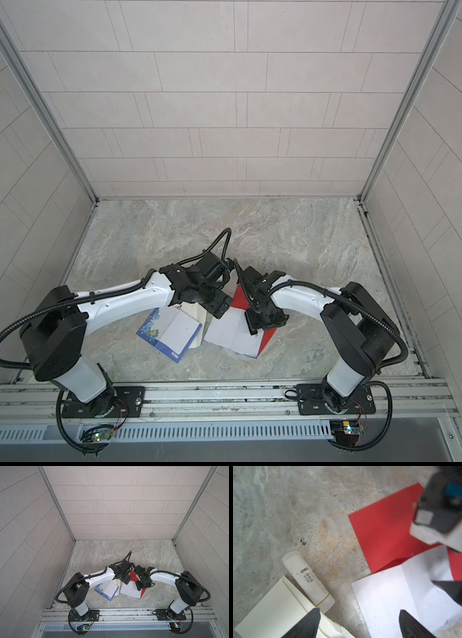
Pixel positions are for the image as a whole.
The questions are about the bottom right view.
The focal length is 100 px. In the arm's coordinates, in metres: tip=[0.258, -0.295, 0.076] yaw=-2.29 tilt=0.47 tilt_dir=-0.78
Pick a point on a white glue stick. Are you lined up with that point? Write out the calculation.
White glue stick: at (308, 579)
Where the gripper would land: (357, 589)
Error right in the image ≈ -0.072 m
Error up in the image ≈ 0.022 m
Image right, in the arm's axes = (cos(yaw), sin(yaw)) = (cos(-2.29), sin(-2.29)) = (-0.659, -0.752)
Image up, in the arm's axes = (-sin(yaw), cos(yaw)) = (0.752, -0.659)
Move = error right × image right + error up × image up = -0.072 × (-0.659, -0.752) + 0.022 × (0.752, -0.659) = (0.064, 0.040) m
Goal = tip + move = (0.258, -0.295) + (0.064, 0.040) = (0.322, -0.255) m
Distance to move = √(0.064² + 0.040²) = 0.075 m
Lined up (within 0.02 m)? 0.075 ≥ 0.02, so no
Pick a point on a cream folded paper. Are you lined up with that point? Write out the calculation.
Cream folded paper: at (271, 607)
Where the gripper would land: (357, 589)
Error right in the image ≈ -0.143 m
Error up in the image ≈ -0.026 m
Image right, in the arm's axes = (cos(yaw), sin(yaw)) = (cos(-2.29), sin(-2.29)) = (-0.659, -0.752)
Image up, in the arm's axes = (-sin(yaw), cos(yaw)) = (0.752, -0.659)
Move = error right × image right + error up × image up = -0.143 × (-0.659, -0.752) + (-0.026) × (0.752, -0.659) = (0.075, 0.125) m
Goal = tip + move = (0.258, -0.295) + (0.075, 0.125) = (0.333, -0.170) m
Distance to move = √(0.075² + 0.125²) = 0.146 m
Lined up (within 0.02 m)? 0.146 ≥ 0.02, so no
